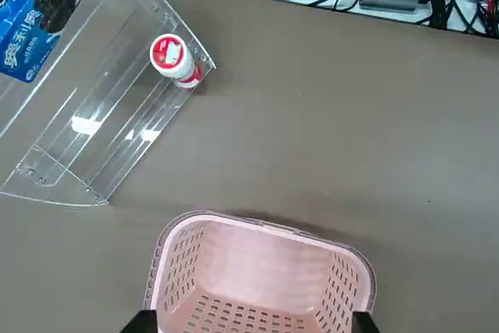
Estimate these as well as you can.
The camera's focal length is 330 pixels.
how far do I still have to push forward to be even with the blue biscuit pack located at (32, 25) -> around 20.8 centimeters
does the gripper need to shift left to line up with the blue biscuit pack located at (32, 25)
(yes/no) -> yes
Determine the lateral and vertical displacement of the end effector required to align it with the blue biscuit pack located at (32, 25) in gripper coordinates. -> left by 24.4 centimeters; up by 21.6 centimeters
